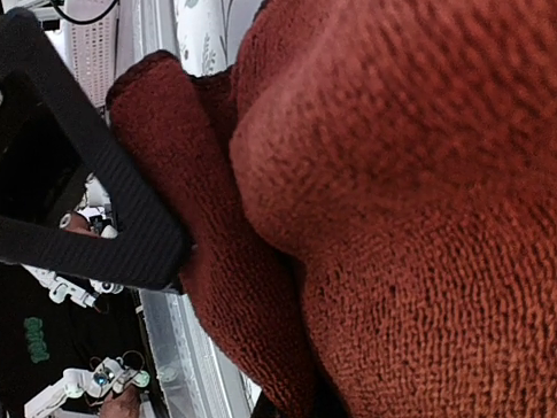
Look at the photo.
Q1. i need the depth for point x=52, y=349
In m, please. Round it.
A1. Its depth is about 0.90 meters.

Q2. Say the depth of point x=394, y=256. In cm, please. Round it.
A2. It's about 6 centimeters away.

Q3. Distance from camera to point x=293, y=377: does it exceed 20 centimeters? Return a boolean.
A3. false

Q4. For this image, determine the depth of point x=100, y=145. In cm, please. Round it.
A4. It's roughly 8 centimeters from the lens.

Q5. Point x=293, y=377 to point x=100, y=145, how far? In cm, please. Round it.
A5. 7 centimeters or so.

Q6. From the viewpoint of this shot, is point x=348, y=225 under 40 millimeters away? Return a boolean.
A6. false

